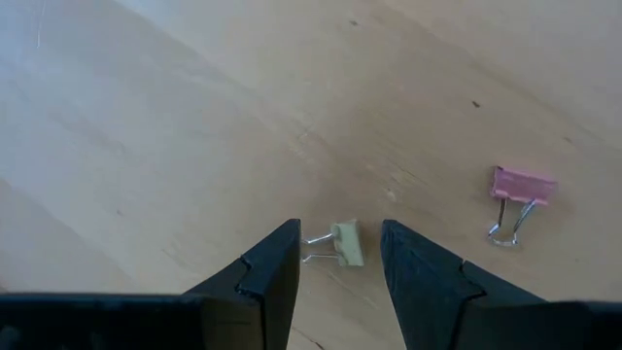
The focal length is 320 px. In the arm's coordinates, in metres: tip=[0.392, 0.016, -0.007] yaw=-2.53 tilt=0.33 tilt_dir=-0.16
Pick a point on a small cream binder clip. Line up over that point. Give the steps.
Small cream binder clip: pixel (346, 242)
Going straight down, the gripper lands at: (342, 234)
Error right in the image ≈ 0.001 m
Error up in the image ≈ -0.003 m
Image right, in the arm's axes = (cos(yaw), sin(yaw)) = (cos(-2.53), sin(-2.53)) = (-0.819, -0.574)
Image up, in the arm's axes = (-sin(yaw), cos(yaw)) = (0.574, -0.819)
Move = error right × image right + error up × image up = 0.001 × (-0.819, -0.574) + (-0.003) × (0.574, -0.819) = (-0.003, 0.002) m
New position = tip + move = (0.392, 0.016) + (-0.003, 0.002) = (0.389, 0.018) m
Length of the move = √((-0.003)² + 0.002²) = 0.004 m
Lined up already (within 0.02 m)? 0.004 < 0.02, so yes
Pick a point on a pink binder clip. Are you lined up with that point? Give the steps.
Pink binder clip: pixel (521, 187)
Going straight down, the gripper lands at: (342, 234)
Error right in the image ≈ 0.055 m
Error up in the image ≈ 0.018 m
Image right, in the arm's axes = (cos(yaw), sin(yaw)) = (cos(-2.53), sin(-2.53)) = (-0.819, -0.574)
Image up, in the arm's axes = (-sin(yaw), cos(yaw)) = (0.574, -0.819)
Move = error right × image right + error up × image up = 0.055 × (-0.819, -0.574) + 0.018 × (0.574, -0.819) = (-0.035, -0.046) m
New position = tip + move = (0.392, 0.016) + (-0.035, -0.046) = (0.357, -0.030) m
Length of the move = √((-0.035)² + (-0.046)²) = 0.058 m
Lined up (within 0.02 m)? 0.058 ≥ 0.02, so no
